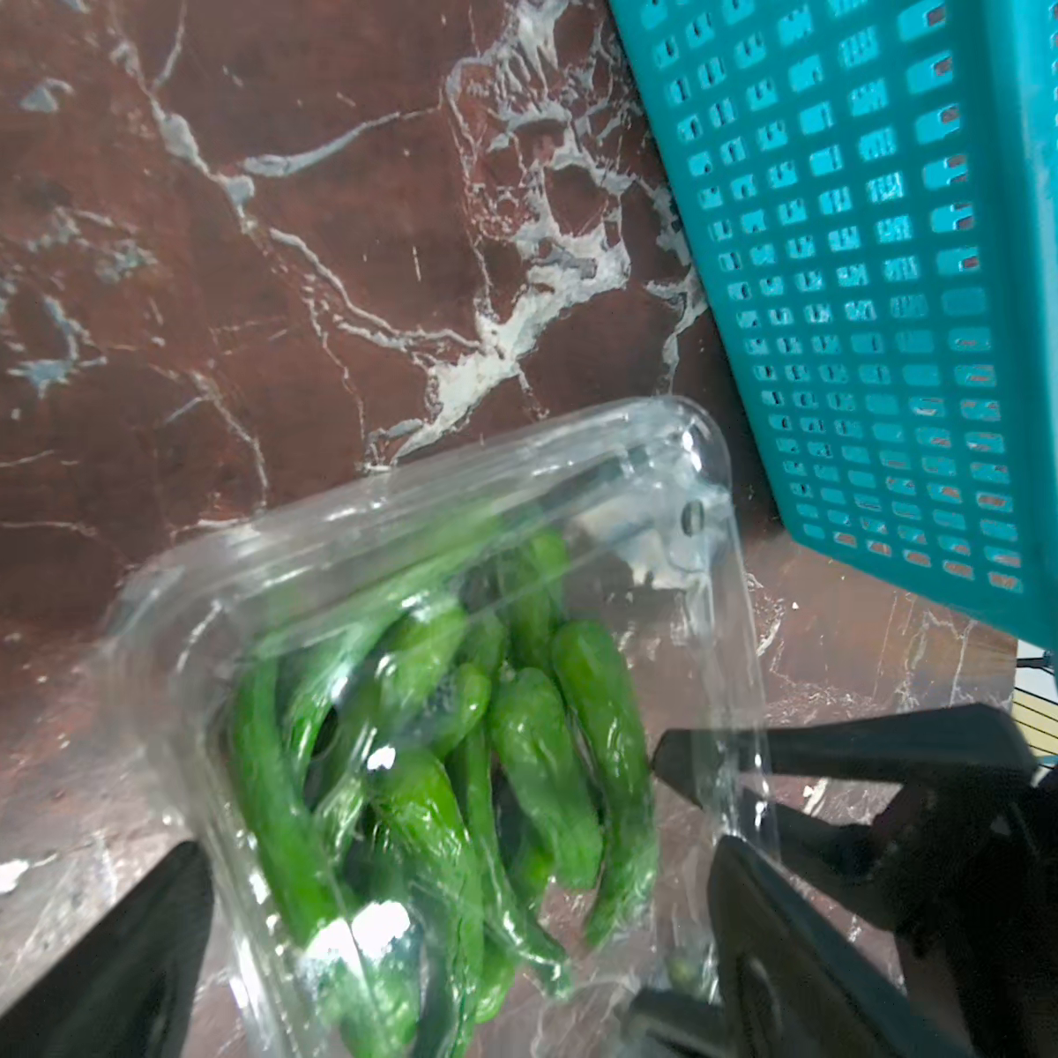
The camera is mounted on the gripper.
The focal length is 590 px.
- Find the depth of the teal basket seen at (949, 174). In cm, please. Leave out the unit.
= 14.1
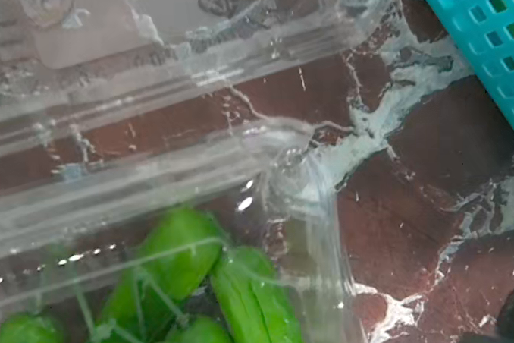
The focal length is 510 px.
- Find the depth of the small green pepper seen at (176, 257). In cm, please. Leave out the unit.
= 15.8
